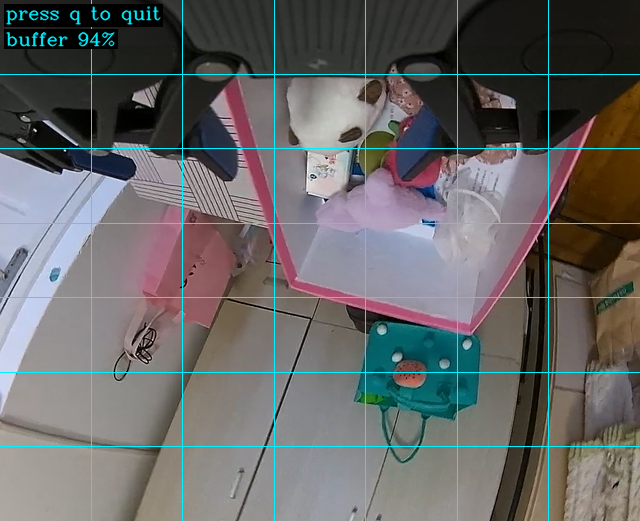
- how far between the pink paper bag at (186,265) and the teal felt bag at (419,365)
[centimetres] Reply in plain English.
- 64.6 centimetres or so.
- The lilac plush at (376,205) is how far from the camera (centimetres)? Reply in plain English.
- Maybe 27.6 centimetres.
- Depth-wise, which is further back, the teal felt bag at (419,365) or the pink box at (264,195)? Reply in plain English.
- The teal felt bag is the farther one.
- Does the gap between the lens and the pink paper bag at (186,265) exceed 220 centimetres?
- No
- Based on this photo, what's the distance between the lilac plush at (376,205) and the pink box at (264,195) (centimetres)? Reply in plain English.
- Best guess: 8.9 centimetres.
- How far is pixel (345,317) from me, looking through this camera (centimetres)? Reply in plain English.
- Roughly 114.9 centimetres.
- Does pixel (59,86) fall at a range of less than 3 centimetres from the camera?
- No
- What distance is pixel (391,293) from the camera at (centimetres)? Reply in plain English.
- I'd estimate 36.7 centimetres.
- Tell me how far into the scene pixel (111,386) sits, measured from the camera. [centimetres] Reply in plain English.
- 78.9 centimetres.
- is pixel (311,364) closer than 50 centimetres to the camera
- No
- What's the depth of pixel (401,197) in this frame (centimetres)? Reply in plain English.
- 27.3 centimetres.
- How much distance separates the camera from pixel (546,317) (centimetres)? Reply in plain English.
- Estimated at 111.3 centimetres.
